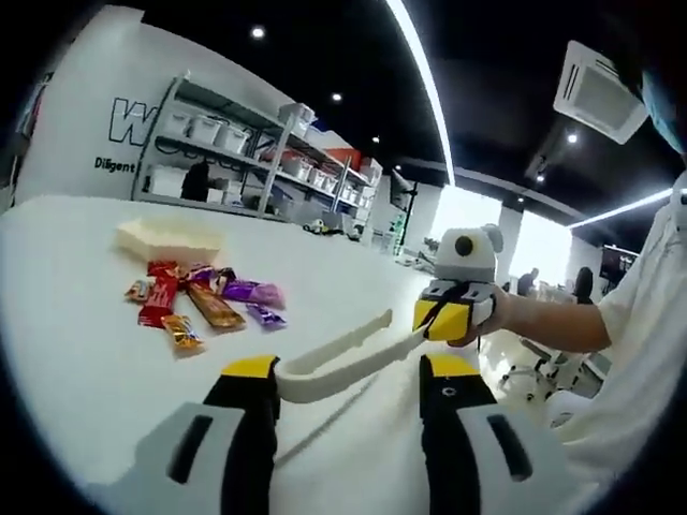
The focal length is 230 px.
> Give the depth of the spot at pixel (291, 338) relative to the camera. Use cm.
19.8cm
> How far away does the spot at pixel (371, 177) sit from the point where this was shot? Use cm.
484.6cm
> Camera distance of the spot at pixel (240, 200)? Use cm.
244.3cm
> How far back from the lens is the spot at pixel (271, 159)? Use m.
2.507m
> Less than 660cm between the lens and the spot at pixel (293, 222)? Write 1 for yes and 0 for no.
1
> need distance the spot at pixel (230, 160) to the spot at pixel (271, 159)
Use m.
0.540m
